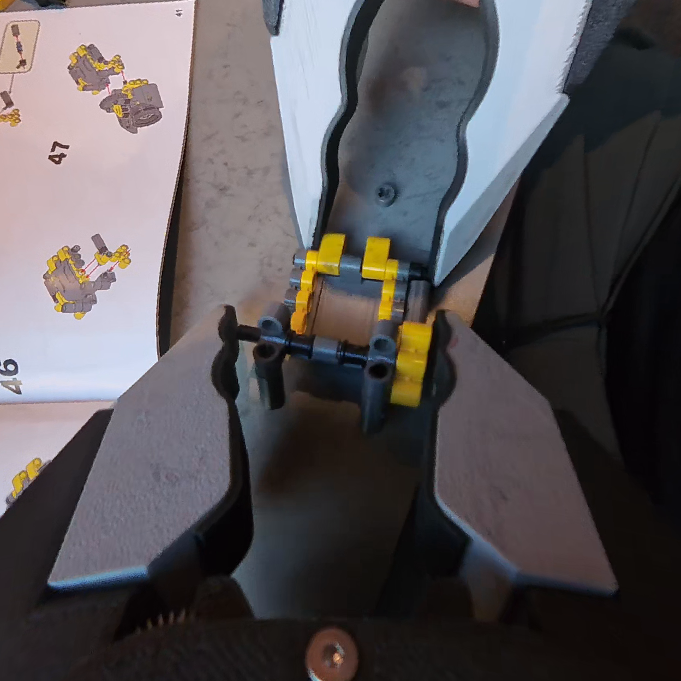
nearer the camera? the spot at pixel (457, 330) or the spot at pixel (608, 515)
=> the spot at pixel (608, 515)
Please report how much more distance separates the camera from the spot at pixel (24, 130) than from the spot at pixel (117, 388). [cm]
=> about 3.5 centimeters
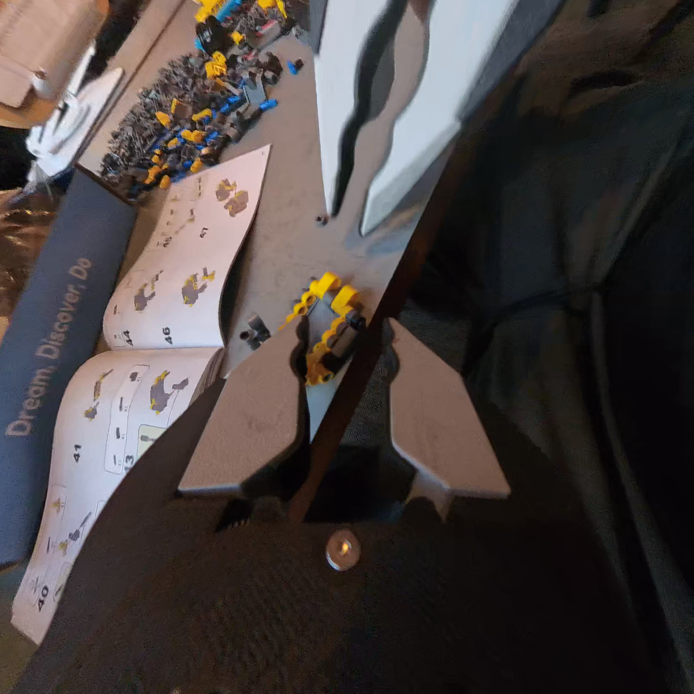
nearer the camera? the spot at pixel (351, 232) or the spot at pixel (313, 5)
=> the spot at pixel (313, 5)
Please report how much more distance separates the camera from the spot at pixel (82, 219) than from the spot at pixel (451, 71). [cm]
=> about 15.2 centimeters
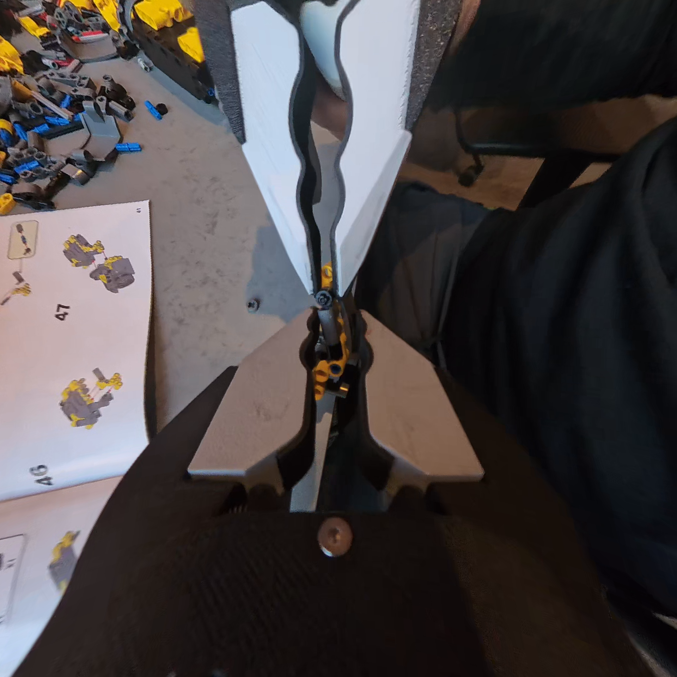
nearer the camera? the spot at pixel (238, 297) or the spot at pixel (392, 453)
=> the spot at pixel (392, 453)
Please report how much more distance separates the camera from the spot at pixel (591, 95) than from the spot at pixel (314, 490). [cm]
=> about 7.3 centimeters
